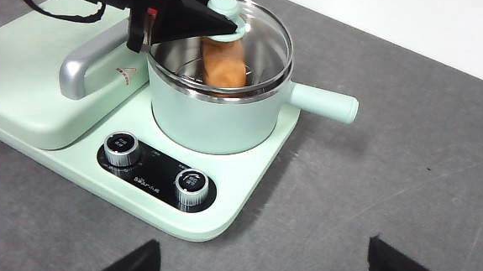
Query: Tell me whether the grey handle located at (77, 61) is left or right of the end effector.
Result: The grey handle located at (77, 61)? left.
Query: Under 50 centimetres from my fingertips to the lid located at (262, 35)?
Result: Yes.
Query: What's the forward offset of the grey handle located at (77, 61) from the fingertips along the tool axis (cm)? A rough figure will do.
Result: Roughly 28 centimetres.
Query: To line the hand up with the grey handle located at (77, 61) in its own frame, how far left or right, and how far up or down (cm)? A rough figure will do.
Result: The gripper should go 18 centimetres to the left and 3 centimetres up.
